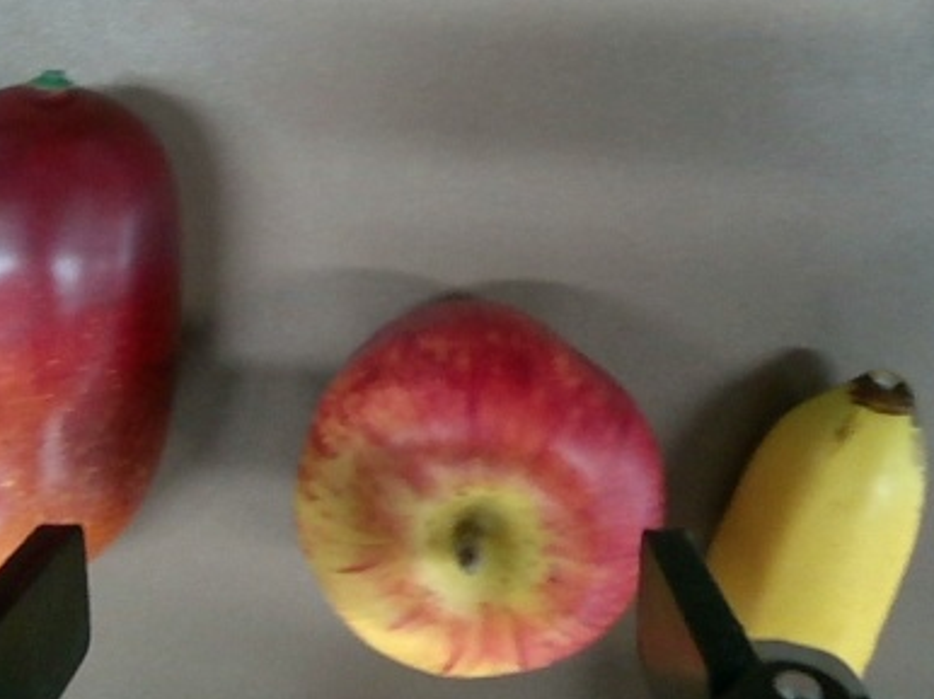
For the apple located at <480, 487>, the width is 7.2 centimeters.
